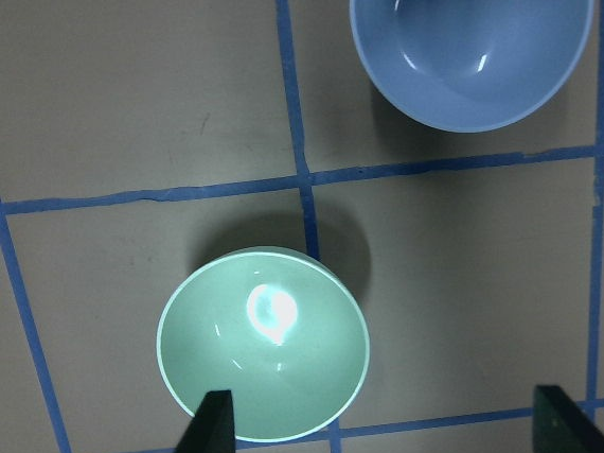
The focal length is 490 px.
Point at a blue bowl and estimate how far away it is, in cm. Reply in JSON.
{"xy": [467, 46], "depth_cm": 35.8}
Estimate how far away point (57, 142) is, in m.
0.372
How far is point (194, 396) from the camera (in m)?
0.364
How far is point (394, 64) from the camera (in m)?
0.348
